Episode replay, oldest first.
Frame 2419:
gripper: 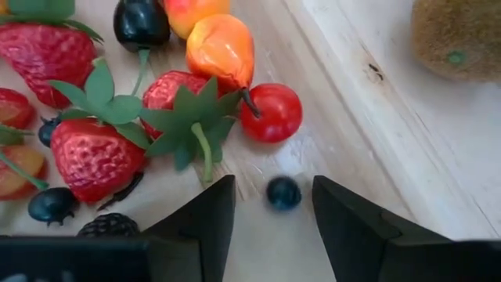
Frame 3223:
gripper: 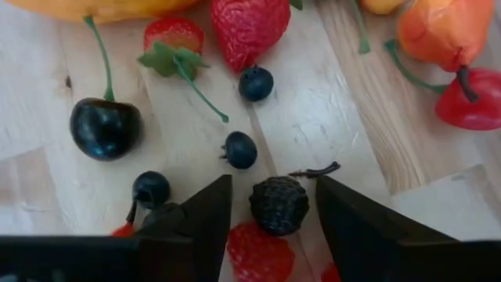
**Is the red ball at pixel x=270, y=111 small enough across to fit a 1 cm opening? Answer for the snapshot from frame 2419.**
nope

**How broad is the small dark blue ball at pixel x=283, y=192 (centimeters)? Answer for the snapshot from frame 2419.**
Close to 1.4 cm.

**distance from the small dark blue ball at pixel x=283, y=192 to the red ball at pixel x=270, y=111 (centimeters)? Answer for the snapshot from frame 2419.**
It's about 3.4 cm.

